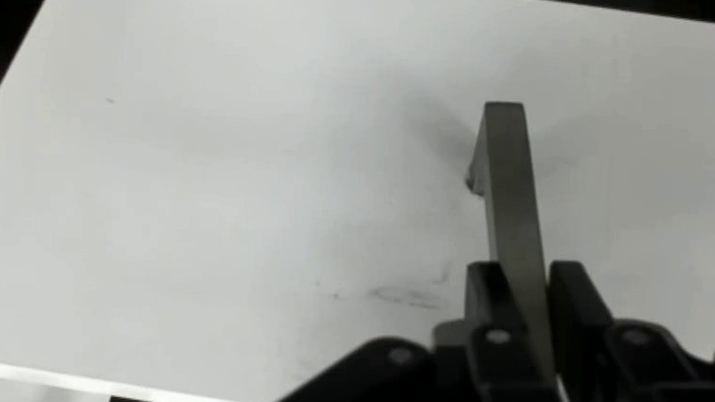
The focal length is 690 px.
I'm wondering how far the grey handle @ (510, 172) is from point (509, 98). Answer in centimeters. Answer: About 5.5 centimeters apart.
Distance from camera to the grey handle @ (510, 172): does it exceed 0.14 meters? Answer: yes
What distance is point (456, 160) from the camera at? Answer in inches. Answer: Looks like 8.7 inches.
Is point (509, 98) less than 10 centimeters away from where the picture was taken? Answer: no
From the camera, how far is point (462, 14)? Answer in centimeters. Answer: Roughly 25.5 centimeters from the viewpoint.
